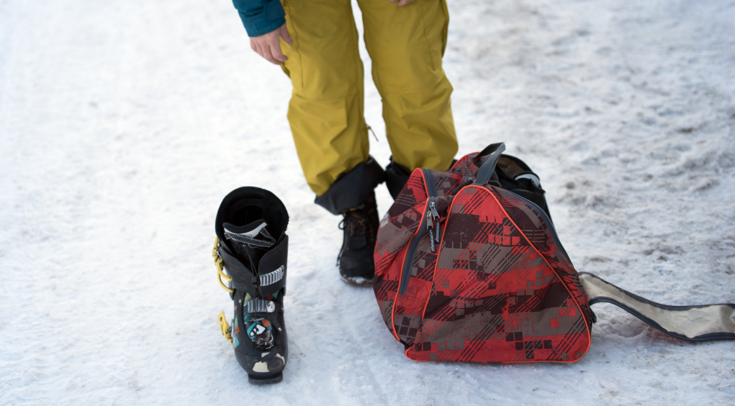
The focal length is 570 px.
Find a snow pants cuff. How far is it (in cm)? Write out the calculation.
Pixel: (352, 187)
Edges: (324, 207), (382, 167)
Size in the image = sqrt((382 - 324)**2 + (207 - 167)**2) = 70 px
Real size ~ 15.0 cm
Distance from the camera = focal length * real size / size in the image = 570 * 15.0 / 70 = 122.1 cm
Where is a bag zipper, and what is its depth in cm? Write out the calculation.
Pixel: (421, 230)
Edges: (404, 293), (431, 171)
Size in the image = sqrt((431 - 404)**2 + (293 - 171)**2) = 125 px
Real size ~ 22.2 cm
Distance from the camera = focal length * real size / size in the image = 570 * 22.2 / 125 = 101.2 cm
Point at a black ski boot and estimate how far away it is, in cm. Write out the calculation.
Pixel: (254, 280)
Edges: (247, 187), (262, 384)
Size in the image = sqrt((262 - 247)**2 + (384 - 187)**2) = 198 px
Real size ~ 36.2 cm
Distance from the camera = focal length * real size / size in the image = 570 * 36.2 / 198 = 104.2 cm
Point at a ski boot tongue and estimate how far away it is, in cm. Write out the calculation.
Pixel: (249, 241)
Edges: (225, 222), (264, 253)
Size in the image = sqrt((264 - 225)**2 + (253 - 222)**2) = 50 px
Real size ~ 8.8 cm
Distance from the camera = focal length * real size / size in the image = 570 * 8.8 / 50 = 100.3 cm
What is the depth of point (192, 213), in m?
1.520
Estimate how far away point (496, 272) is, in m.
0.978
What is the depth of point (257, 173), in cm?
166.3
